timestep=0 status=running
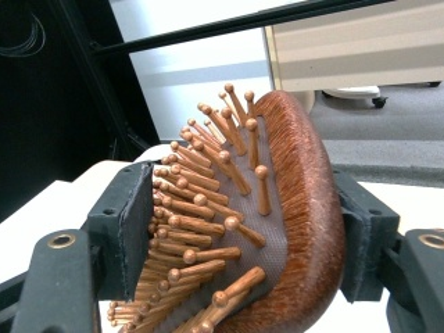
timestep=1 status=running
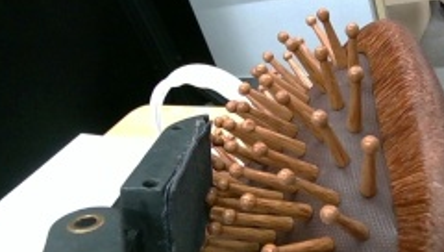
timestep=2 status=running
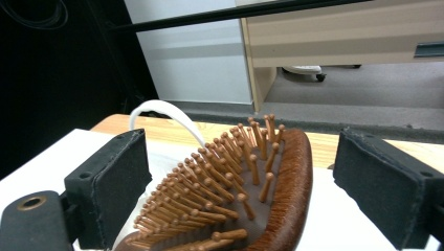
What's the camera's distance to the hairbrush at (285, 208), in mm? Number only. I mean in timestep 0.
87
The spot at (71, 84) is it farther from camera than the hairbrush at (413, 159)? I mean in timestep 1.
Yes.
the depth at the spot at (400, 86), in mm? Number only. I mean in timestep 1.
84
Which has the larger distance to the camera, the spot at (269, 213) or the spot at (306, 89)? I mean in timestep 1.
spot at (306, 89)
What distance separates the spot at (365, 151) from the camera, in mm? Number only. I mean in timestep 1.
83
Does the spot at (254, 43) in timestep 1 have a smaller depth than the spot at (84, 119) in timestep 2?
No.
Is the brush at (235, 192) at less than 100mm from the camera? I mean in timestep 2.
Yes.
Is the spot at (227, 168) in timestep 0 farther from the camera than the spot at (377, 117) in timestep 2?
No.
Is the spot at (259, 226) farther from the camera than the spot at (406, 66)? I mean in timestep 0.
No.
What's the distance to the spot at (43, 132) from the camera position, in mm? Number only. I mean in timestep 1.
1401
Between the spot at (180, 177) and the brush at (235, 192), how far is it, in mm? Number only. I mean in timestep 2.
30
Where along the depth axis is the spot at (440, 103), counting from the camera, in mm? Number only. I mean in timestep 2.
1262
